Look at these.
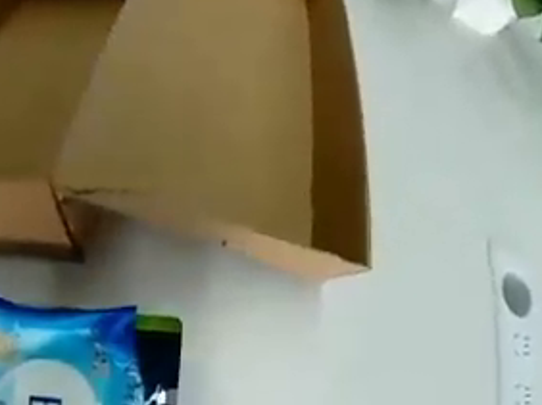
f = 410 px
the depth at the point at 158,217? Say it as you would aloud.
Seven inches.

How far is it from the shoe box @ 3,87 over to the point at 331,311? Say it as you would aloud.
Twelve inches.

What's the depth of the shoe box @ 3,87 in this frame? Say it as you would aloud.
Eleven inches.

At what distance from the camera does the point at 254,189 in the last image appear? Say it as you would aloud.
Nine inches.

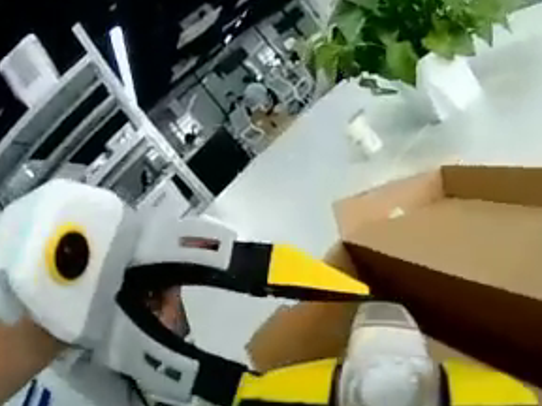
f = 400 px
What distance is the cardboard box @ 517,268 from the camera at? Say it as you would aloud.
Nine inches.

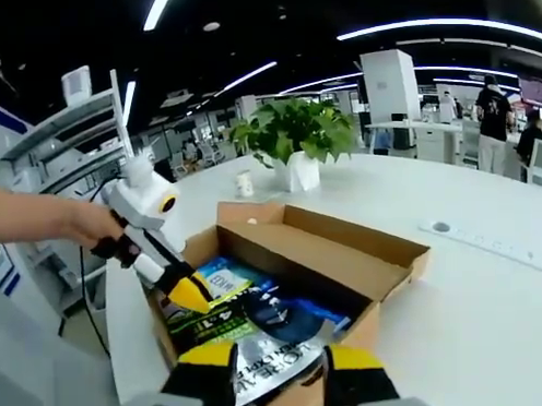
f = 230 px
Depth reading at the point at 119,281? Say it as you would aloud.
Eighteen inches.

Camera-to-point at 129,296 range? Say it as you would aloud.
Fifteen inches.

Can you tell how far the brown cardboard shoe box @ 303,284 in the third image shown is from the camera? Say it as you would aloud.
Nine inches.

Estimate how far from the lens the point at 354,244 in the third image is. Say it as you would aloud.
Thirteen inches.

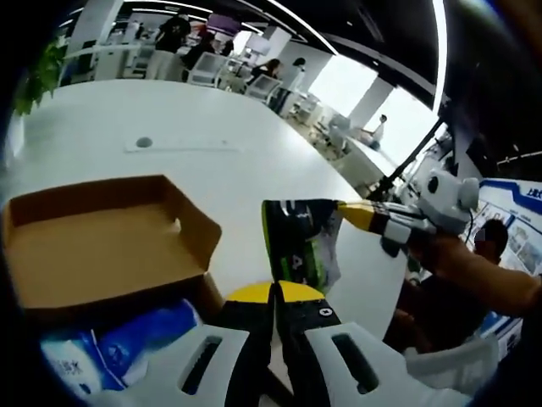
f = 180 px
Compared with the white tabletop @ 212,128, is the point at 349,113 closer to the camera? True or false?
False.

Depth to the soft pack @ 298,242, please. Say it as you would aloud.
Seven inches.

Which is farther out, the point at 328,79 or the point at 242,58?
The point at 328,79.

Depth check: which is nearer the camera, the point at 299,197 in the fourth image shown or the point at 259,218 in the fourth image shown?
The point at 259,218 in the fourth image shown.

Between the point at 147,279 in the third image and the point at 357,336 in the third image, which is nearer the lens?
The point at 357,336 in the third image.

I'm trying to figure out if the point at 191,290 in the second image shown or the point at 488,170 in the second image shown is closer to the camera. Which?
The point at 488,170 in the second image shown.

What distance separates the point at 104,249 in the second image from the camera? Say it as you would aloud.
Seven inches.

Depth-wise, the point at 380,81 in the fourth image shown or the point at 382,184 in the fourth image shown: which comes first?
The point at 382,184 in the fourth image shown.

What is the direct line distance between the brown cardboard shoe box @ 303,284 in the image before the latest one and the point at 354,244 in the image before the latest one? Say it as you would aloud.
Six inches.

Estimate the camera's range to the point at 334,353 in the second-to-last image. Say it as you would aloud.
Three inches.

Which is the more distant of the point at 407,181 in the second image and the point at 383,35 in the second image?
The point at 383,35 in the second image.

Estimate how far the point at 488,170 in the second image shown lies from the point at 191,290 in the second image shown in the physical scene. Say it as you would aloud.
Thirty-two inches.

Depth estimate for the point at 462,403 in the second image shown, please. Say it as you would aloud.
Three inches.

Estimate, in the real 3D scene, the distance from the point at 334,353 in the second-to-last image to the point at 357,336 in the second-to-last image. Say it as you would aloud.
Three inches.

